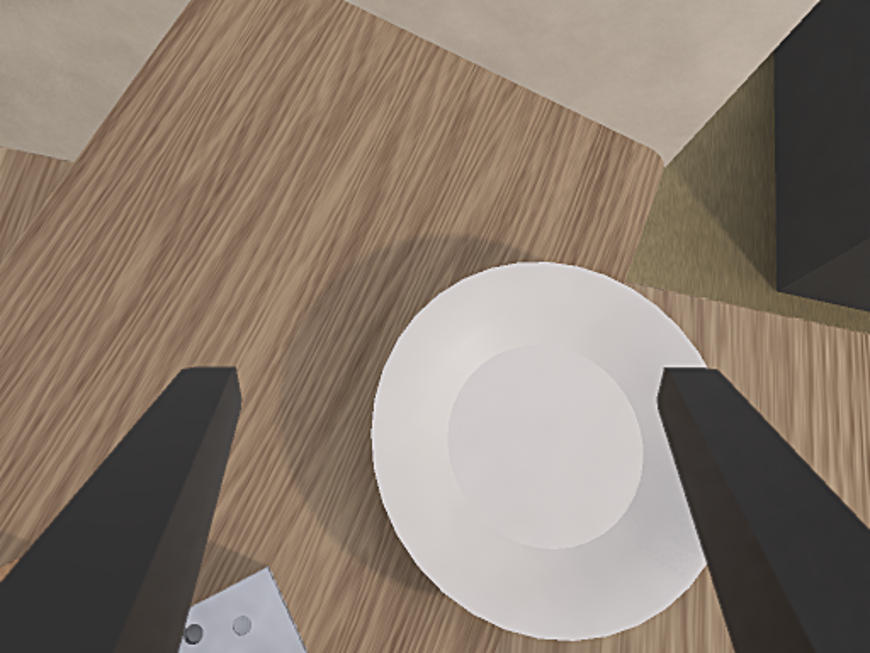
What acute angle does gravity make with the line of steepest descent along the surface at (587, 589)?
Approx. 62 degrees.
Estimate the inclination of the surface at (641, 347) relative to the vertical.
Approx. 62 degrees.
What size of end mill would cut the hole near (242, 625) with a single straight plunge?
Approx. 0.7 cm.
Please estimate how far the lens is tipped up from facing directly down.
Approx. 21 degrees.
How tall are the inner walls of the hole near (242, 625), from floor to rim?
Approx. 0.4 cm.
